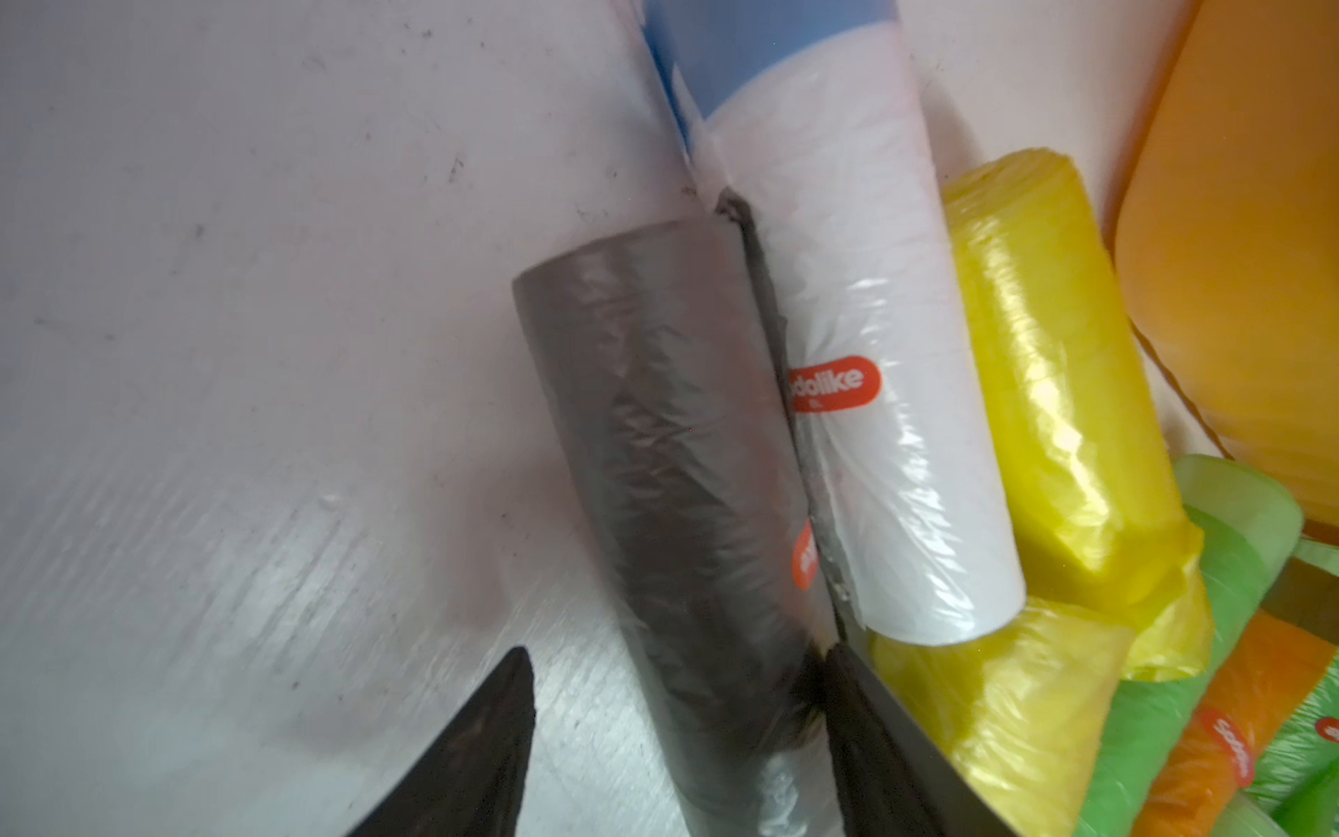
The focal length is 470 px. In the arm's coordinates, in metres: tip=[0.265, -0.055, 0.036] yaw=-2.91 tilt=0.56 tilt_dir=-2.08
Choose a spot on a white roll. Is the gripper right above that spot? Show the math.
White roll: pixel (869, 364)
Spot straight below the gripper: (671, 675)
Error right in the image ≈ 0.039 m
Error up in the image ≈ 0.060 m
Image right, in the arm's axes = (cos(yaw), sin(yaw)) = (cos(-2.91), sin(-2.91)) = (-0.973, -0.230)
Image up, in the arm's axes = (-sin(yaw), cos(yaw)) = (0.230, -0.973)
Move = error right × image right + error up × image up = 0.039 × (-0.973, -0.230) + 0.060 × (0.230, -0.973) = (-0.024, -0.067) m
Goal = tip + move = (0.265, -0.055) + (-0.024, -0.067) = (0.241, -0.122) m
Distance to move = √((-0.024)² + (-0.067)²) = 0.071 m
Lined up (within 0.02 m)? 0.071 ≥ 0.02, so no
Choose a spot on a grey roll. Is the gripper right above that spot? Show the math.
Grey roll: pixel (651, 436)
Spot straight below the gripper: (671, 675)
Error right in the image ≈ -0.009 m
Error up in the image ≈ 0.048 m
Image right, in the arm's axes = (cos(yaw), sin(yaw)) = (cos(-2.91), sin(-2.91)) = (-0.973, -0.230)
Image up, in the arm's axes = (-sin(yaw), cos(yaw)) = (0.230, -0.973)
Move = error right × image right + error up × image up = -0.009 × (-0.973, -0.230) + 0.048 × (0.230, -0.973) = (0.020, -0.045) m
Goal = tip + move = (0.265, -0.055) + (0.020, -0.045) = (0.285, -0.100) m
Distance to move = √(0.020² + (-0.045)²) = 0.049 m
Lined up (within 0.02 m)? 0.049 ≥ 0.02, so no
